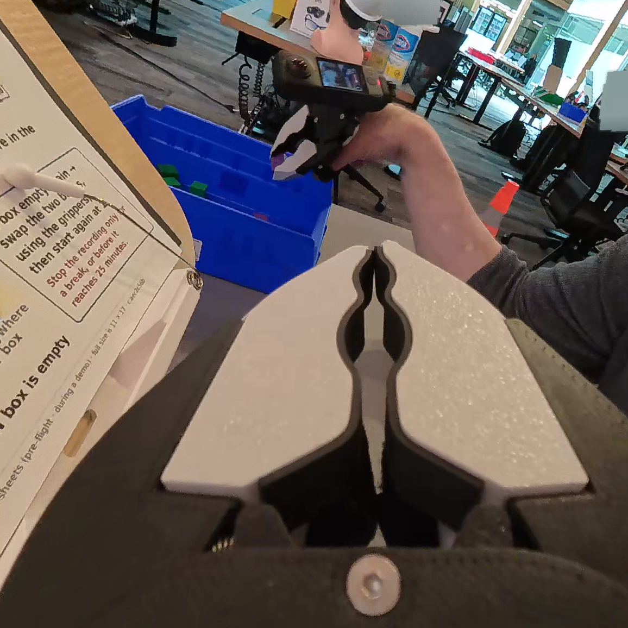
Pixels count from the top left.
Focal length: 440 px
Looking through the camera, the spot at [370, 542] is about 35.7 cm away.
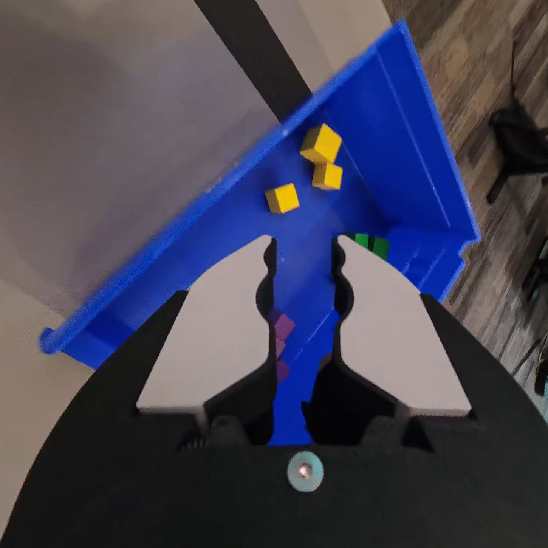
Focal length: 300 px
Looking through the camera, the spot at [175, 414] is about 6.6 cm away.
